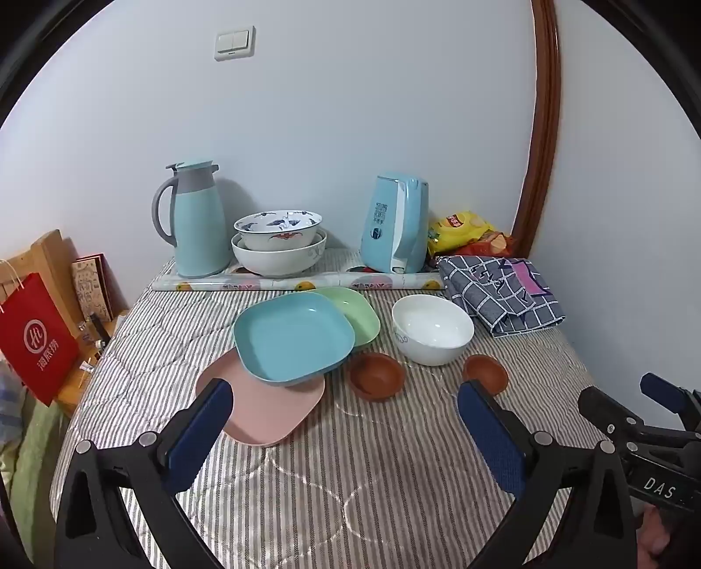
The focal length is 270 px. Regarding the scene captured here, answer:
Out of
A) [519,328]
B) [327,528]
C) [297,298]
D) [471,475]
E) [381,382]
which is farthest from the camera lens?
[519,328]

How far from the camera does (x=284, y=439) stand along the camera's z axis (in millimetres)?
249

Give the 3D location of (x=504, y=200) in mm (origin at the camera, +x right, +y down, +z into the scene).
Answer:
(459, -303, 641)

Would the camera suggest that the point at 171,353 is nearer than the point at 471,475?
No

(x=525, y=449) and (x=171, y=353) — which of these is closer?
(x=525, y=449)

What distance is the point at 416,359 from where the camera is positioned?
34.7 cm

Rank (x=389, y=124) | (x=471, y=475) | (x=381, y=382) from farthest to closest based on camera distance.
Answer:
(x=389, y=124)
(x=381, y=382)
(x=471, y=475)

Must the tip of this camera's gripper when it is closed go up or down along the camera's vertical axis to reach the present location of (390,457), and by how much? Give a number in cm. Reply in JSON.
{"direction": "down", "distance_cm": 13.2}

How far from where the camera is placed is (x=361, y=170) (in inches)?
22.39

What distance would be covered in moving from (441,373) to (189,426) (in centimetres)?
35.2

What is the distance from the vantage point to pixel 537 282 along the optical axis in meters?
0.49

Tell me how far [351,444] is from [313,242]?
1.326ft

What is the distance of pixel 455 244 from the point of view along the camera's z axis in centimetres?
57.6

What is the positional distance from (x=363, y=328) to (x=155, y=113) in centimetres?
68.8

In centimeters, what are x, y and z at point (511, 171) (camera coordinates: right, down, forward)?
(46.7, -37.7, 58.9)

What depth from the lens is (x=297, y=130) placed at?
497 mm

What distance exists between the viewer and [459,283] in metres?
0.46

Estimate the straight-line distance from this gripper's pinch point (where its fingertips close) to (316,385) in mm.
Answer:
193

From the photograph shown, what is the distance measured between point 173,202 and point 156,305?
20.6cm

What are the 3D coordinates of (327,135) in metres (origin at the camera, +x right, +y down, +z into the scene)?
(-0.042, -0.376, 0.512)

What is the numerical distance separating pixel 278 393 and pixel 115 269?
0.72 metres

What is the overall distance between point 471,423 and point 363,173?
1.957 ft

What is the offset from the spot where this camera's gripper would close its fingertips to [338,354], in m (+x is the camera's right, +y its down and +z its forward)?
(-0.009, 0.024, 0.184)

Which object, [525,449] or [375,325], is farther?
[375,325]

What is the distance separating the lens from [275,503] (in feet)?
0.68

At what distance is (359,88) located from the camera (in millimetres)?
453

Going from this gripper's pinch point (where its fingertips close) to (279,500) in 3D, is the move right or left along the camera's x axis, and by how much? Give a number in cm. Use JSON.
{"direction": "left", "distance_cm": 6.6}
